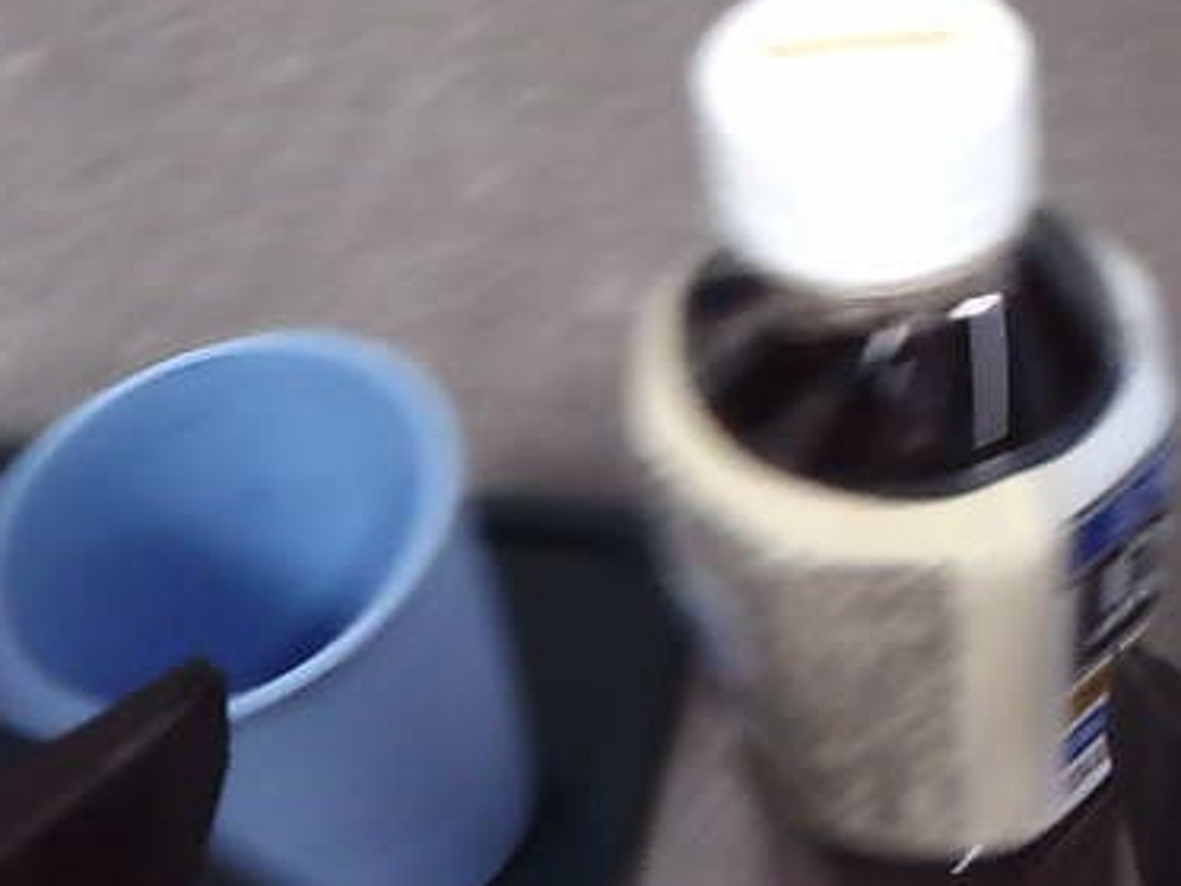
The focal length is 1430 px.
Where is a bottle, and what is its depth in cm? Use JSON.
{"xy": [906, 401], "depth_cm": 14.4}
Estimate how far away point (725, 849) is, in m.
0.30
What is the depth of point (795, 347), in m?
0.15
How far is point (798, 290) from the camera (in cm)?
14.5
